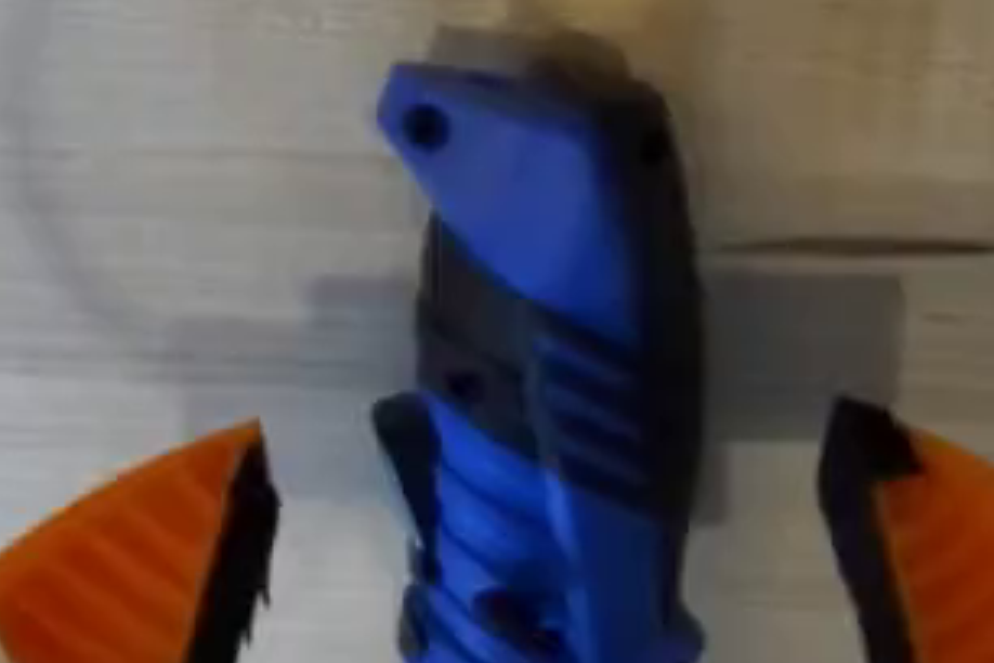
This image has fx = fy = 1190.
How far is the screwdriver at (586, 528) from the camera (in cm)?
20.1
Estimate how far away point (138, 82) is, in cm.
19.9
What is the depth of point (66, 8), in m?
0.194
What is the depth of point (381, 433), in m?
0.197
